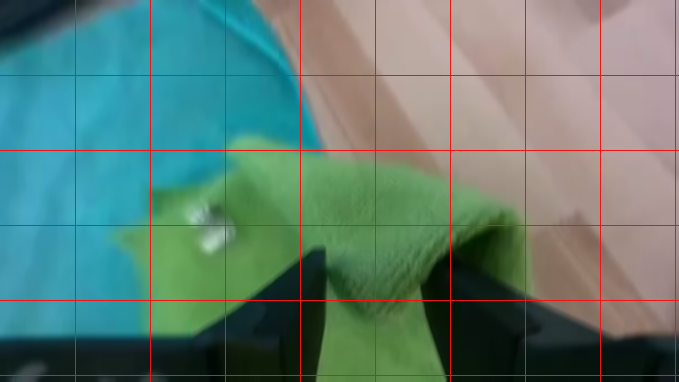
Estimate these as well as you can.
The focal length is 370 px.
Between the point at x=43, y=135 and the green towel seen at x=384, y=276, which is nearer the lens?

green towel seen at x=384, y=276

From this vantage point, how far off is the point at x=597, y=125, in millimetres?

178

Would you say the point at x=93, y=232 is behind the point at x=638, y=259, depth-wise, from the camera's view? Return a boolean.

True

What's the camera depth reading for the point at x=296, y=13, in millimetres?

235

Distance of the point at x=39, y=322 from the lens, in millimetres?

209

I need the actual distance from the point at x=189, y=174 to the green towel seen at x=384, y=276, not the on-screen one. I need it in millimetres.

162

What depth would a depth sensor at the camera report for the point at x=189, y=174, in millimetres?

216

